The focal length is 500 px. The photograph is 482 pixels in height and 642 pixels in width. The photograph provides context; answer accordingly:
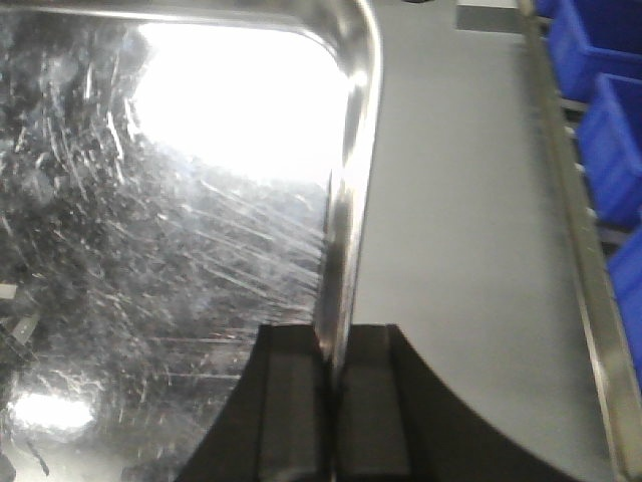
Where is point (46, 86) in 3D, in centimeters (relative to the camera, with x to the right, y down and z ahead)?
(-10.1, -5.1, 18.5)

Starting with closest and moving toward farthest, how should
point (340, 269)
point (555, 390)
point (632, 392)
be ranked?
1. point (340, 269)
2. point (632, 392)
3. point (555, 390)

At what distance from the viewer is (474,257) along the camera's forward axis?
1.42m

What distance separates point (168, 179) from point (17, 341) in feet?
0.26

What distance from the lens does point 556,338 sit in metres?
1.26

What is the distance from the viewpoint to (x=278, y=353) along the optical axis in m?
0.10

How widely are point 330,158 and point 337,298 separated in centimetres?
5.2

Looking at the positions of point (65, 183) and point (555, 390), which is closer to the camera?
point (65, 183)

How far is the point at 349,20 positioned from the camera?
15.8 centimetres

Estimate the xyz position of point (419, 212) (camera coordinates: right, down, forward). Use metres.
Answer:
(0.279, -0.037, 1.387)

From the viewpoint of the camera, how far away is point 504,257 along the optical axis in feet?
4.61

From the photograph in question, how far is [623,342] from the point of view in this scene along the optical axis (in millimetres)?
831

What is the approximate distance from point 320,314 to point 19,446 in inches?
4.65

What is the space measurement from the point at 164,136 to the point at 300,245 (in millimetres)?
64

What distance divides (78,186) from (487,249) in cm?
136.5

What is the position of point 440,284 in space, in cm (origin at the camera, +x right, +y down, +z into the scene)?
(33.5, 16.3, 137.8)

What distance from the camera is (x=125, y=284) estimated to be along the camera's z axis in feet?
0.57

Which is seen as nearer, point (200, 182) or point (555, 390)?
point (200, 182)

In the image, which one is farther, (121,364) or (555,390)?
(555,390)

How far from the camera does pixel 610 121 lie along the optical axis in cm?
99.4

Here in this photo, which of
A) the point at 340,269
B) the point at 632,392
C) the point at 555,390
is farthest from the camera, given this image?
the point at 555,390

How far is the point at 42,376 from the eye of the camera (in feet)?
0.57

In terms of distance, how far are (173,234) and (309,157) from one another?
5.5 centimetres
